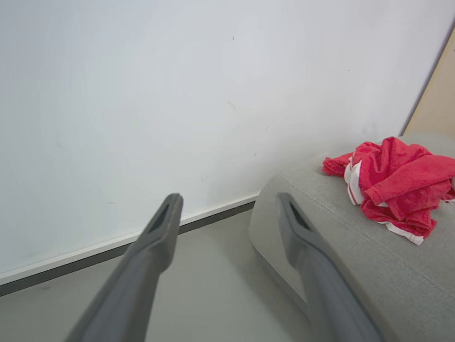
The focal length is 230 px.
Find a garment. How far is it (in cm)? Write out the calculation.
Position in the image: (401, 178)
Edge pixels: (375, 221), (414, 144)
Size in pixels = √((414 − 375)² + (221 − 144)²) = 86 px
True size ≈ 15.9 cm
Depth = focal length × true size / size in pixels = 230 × 15.9 / 86 = 42.5 cm
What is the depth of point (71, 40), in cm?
40.5
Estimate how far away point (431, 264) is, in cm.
35.9
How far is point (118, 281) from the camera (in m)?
0.065
